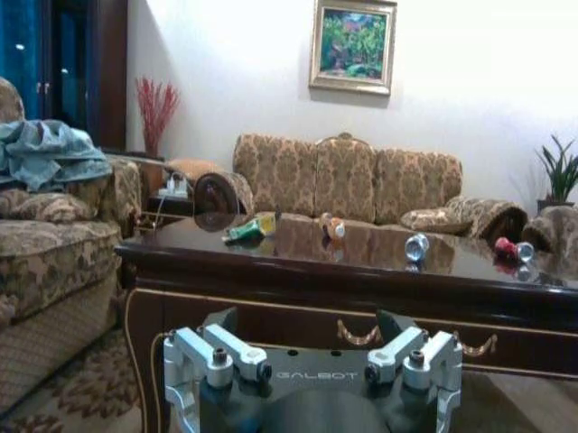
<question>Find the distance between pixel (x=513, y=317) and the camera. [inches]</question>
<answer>31.6</answer>
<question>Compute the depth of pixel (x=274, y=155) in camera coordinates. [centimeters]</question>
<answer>258.6</answer>
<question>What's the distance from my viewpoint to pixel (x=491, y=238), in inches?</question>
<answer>76.8</answer>
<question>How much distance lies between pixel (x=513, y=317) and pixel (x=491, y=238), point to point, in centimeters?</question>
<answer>136.3</answer>
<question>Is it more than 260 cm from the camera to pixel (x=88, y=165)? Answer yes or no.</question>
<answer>no</answer>
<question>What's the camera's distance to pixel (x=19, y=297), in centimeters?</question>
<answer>89.6</answer>
